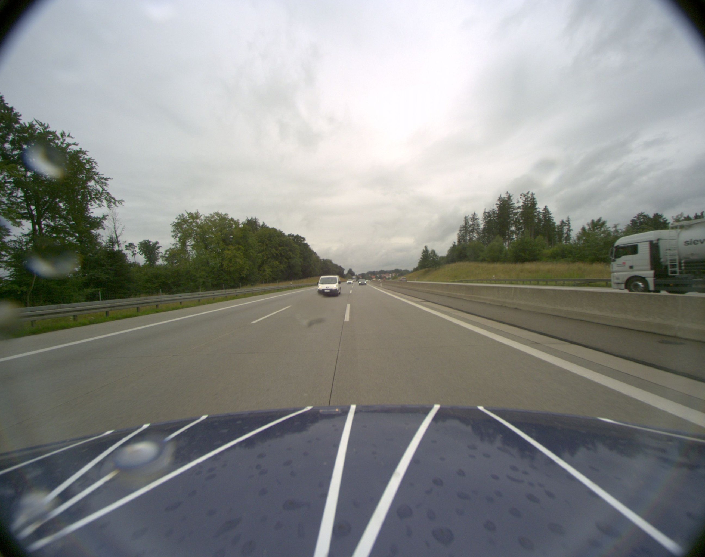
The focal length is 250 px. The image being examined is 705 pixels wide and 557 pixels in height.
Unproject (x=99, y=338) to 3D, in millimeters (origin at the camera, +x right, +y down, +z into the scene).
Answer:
(-8225, 1841, 8008)

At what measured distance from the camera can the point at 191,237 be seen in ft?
169

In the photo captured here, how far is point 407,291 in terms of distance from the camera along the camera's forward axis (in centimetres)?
2506

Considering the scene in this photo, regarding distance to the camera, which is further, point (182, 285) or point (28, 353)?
point (182, 285)

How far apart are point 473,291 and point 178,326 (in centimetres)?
1452

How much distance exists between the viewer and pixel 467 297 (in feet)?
48.2

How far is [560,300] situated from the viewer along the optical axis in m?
8.30

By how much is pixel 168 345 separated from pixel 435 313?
936 cm

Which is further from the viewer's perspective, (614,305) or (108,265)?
(108,265)

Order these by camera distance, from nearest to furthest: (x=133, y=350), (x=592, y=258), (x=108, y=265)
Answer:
(x=133, y=350), (x=108, y=265), (x=592, y=258)

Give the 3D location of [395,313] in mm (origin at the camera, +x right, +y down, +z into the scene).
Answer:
(1907, 1464, 11315)

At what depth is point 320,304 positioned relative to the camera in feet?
53.3

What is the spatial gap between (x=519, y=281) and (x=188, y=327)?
39807 mm

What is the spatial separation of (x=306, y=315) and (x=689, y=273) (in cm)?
1826

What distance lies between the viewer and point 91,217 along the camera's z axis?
35.7 meters

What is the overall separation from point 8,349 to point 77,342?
1443mm

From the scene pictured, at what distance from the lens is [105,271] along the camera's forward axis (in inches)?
1423

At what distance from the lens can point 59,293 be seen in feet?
96.2

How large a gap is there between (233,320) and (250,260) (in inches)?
2124

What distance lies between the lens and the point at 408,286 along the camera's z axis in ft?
103

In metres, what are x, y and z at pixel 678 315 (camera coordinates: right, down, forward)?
(6.91, 0.73, 5.27)

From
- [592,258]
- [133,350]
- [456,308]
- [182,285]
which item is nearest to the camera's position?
[133,350]

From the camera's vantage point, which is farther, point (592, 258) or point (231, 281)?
point (231, 281)
